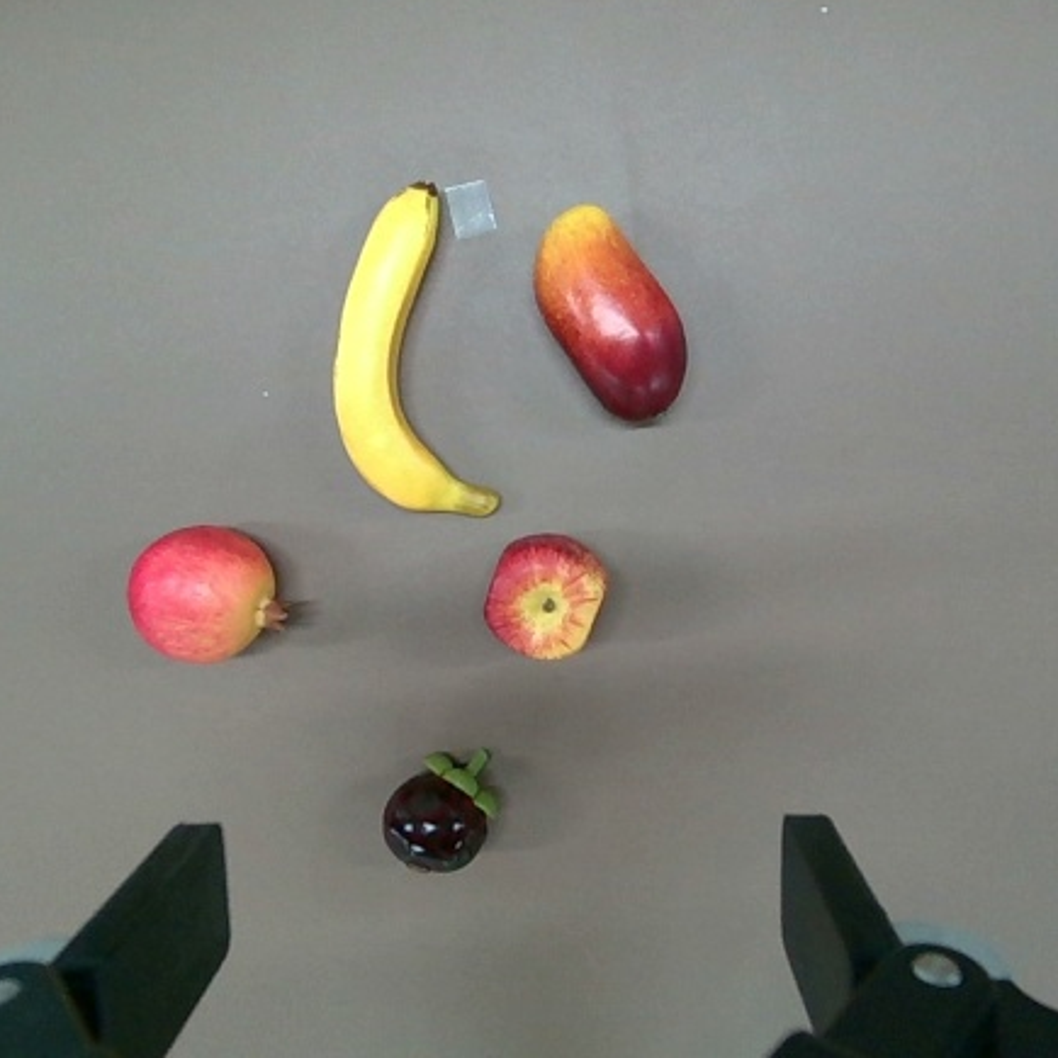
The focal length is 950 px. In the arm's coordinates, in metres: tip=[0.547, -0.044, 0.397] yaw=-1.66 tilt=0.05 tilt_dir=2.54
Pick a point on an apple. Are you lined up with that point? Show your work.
Apple: pixel (548, 597)
Going straight down, the gripper lands at: (569, 501)
Offset right in the image: about -0.011 m
Offset up in the image: about -0.043 m
Image right, in the arm's axes = (cos(yaw), sin(yaw)) = (cos(-1.66), sin(-1.66)) = (-0.089, -0.996)
Image up, in the arm's axes = (-sin(yaw), cos(yaw)) = (0.996, -0.089)
Move = offset right * image right + offset up * image up = -0.011 * (-0.089, -0.996) + (-0.043) * (0.996, -0.089) = (-0.042, 0.015) m
Goal = tip + move = (0.547, -0.044) + (-0.042, 0.015) = (0.505, -0.029) m
Length of the move = sqrt((-0.042)^2 + 0.015^2) = 0.045 m
Lined up (within 0.02 m)? 0.045 >= 0.02, so no
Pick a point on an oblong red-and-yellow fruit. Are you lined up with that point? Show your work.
Oblong red-and-yellow fruit: pixel (611, 312)
Going straight down, the gripper lands at: (569, 501)
Offset right in the image: about 0.027 m
Offset up in the image: about 0.108 m
Image right, in the arm's axes = (cos(yaw), sin(yaw)) = (cos(-1.66), sin(-1.66)) = (-0.089, -0.996)
Image up, in the arm's axes = (-sin(yaw), cos(yaw)) = (0.996, -0.089)
Move = offset right * image right + offset up * image up = 0.027 * (-0.089, -0.996) + 0.108 * (0.996, -0.089) = (0.105, -0.037) m
Goal = tip + move = (0.547, -0.044) + (0.105, -0.037) = (0.652, -0.081) m
Length of the move = sqrt(0.105^2 + (-0.037)^2) = 0.111 m
Lined up (within 0.02 m)? 0.111 >= 0.02, so no
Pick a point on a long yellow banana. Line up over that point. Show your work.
Long yellow banana: pixel (380, 356)
Going straight down, the gripper lands at: (569, 501)
Offset right in the image: about -0.101 m
Offset up in the image: about 0.088 m
Image right, in the arm's axes = (cos(yaw), sin(yaw)) = (cos(-1.66), sin(-1.66)) = (-0.089, -0.996)
Image up, in the arm's axes = (-sin(yaw), cos(yaw)) = (0.996, -0.089)
Move = offset right * image right + offset up * image up = -0.101 * (-0.089, -0.996) + 0.088 * (0.996, -0.089) = (0.097, 0.093) m
Goal = tip + move = (0.547, -0.044) + (0.097, 0.093) = (0.644, 0.049) m
Length of the move = sqrt(0.097^2 + 0.093^2) = 0.134 m
Lined up before the move (within 0.02 m)? 0.134 >= 0.02, so no
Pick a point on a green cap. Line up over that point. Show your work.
Green cap: pixel (465, 781)
Going straight down, the gripper lands at: (569, 501)
Offset right in the image: about -0.064 m
Offset up in the image: about -0.160 m
Image right, in the arm's axes = (cos(yaw), sin(yaw)) = (cos(-1.66), sin(-1.66)) = (-0.089, -0.996)
Image up, in the arm's axes = (-sin(yaw), cos(yaw)) = (0.996, -0.089)
Move = offset right * image right + offset up * image up = -0.064 * (-0.089, -0.996) + (-0.160) * (0.996, -0.089) = (-0.154, 0.078) m
Goal = tip + move = (0.547, -0.044) + (-0.154, 0.078) = (0.393, 0.034) m
Length of the move = sqrt((-0.154)^2 + 0.078^2) = 0.173 m
Lined up before the move (within 0.02 m)? 0.173 >= 0.02, so no
